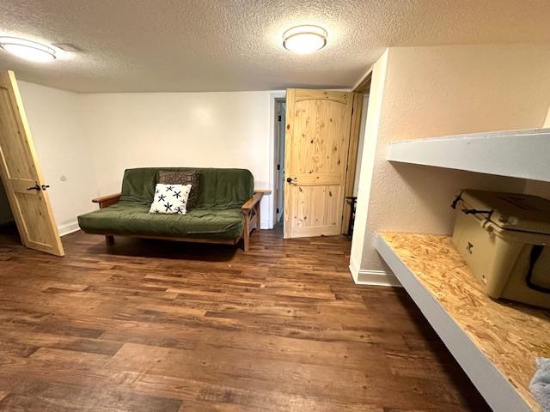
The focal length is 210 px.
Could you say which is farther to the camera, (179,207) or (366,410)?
(179,207)

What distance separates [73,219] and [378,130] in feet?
14.0

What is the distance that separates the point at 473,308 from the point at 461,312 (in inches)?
3.5

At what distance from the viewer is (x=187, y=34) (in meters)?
1.46

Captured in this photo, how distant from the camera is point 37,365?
1.22 meters

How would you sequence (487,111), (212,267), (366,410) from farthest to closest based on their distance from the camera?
(212,267)
(487,111)
(366,410)

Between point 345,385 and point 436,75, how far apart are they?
2.16 metres

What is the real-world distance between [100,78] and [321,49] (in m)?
2.57

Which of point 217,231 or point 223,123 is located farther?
point 223,123

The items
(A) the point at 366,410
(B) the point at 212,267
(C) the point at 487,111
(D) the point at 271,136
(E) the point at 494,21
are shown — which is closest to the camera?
(A) the point at 366,410

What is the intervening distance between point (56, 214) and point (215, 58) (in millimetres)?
3138

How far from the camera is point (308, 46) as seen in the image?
1509 mm

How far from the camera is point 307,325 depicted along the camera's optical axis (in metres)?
1.53

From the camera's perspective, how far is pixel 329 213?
303cm

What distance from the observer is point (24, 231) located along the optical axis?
2.56m

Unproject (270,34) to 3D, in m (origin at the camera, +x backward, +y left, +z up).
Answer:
(-1.45, 0.03, 1.17)

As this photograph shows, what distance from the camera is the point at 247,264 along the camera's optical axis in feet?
7.62

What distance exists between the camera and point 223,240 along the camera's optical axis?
231cm

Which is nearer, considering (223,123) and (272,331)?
(272,331)

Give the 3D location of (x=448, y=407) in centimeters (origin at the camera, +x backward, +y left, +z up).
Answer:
(-105, -85, -99)

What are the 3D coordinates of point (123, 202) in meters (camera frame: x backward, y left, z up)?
(-2.97, 2.11, 0.04)

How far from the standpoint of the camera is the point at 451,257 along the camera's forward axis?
1.48 m

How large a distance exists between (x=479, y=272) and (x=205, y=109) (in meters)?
3.41
